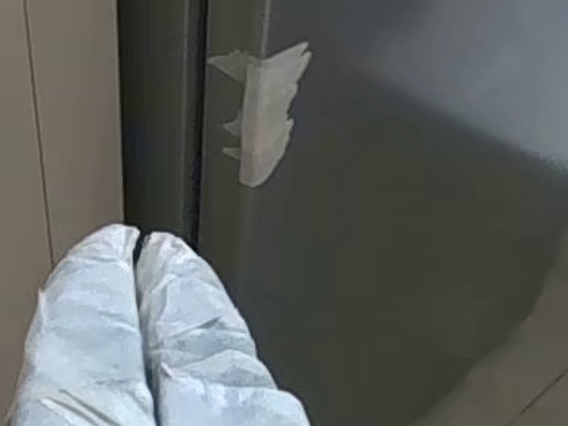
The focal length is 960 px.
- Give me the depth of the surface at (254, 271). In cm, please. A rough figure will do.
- 76 centimeters.
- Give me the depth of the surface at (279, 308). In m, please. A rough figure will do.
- 0.82 meters.
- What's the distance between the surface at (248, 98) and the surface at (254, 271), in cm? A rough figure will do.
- 16 centimeters.
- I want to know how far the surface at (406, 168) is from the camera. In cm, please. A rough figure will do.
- 88 centimeters.
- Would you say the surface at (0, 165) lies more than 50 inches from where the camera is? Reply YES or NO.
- NO.
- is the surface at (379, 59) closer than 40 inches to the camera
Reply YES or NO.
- YES.
